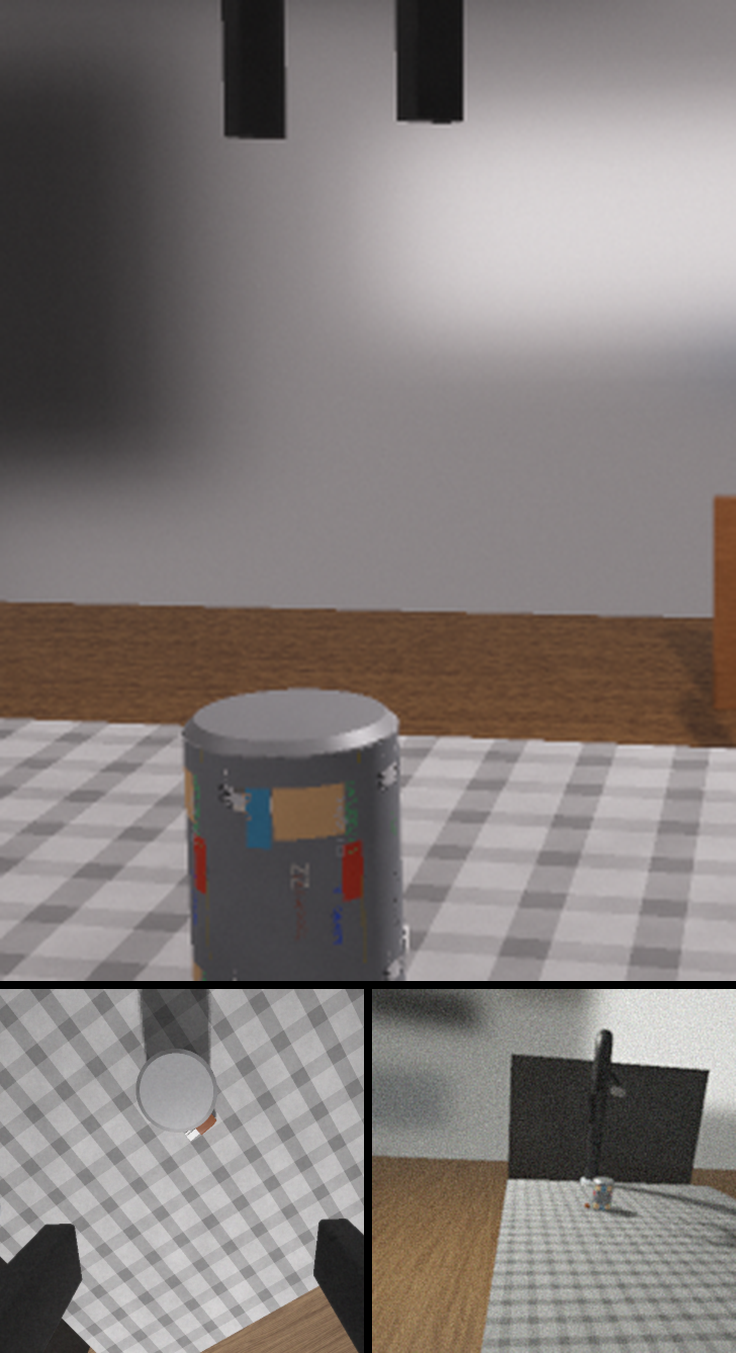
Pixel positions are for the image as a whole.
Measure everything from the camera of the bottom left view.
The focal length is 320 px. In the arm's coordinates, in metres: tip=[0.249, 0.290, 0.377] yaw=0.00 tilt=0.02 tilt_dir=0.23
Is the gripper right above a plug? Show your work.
Plug: pixel (201, 1128)
Going straight down, the gripper lands at: (191, 1121)
Offset right in the image ≈ 0.012 m
Offset up in the image ≈ -0.006 m
Image right, in the arm's axes = (cos(yaw), sin(yaw)) = (cos(0.00), sin(0.00)) = (1.000, 0.000)
Image up, in the arm's axes = (-sin(yaw), cos(yaw)) = (0.000, 1.000)
Move = offset right × image right + offset up × image up = 0.012 × (1.000, 0.000) + (-0.006) × (0.000, 1.000) = (0.012, -0.006) m
New position = tip + move = (0.249, 0.290) + (0.012, -0.006) = (0.261, 0.284) m
Distance to move = √(0.012² + (-0.006)²) = 0.013 m
Lined up (within 0.02 m)? 0.013 < 0.02, so yes
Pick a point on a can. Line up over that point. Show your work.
Can: pixel (176, 1090)
Going straight down, the gripper lands at: (191, 1121)
Offset right in the image ≈ -0.013 m
Offset up in the image ≈ 0.043 m
Image right, in the arm's axes = (cos(yaw), sin(yaw)) = (cos(0.00), sin(0.00)) = (1.000, 0.000)
Image up, in the arm's axes = (-sin(yaw), cos(yaw)) = (0.000, 1.000)
Move = offset right × image right + offset up × image up = -0.013 × (1.000, 0.000) + 0.043 × (0.000, 1.000) = (-0.013, 0.043) m
New position = tip + move = (0.249, 0.290) + (-0.013, 0.043) = (0.236, 0.333) m
Distance to move = √((-0.013)² + 0.043²) = 0.045 m
Lined up to begin with (within 0.02 m)? 0.045 ≥ 0.02, so no
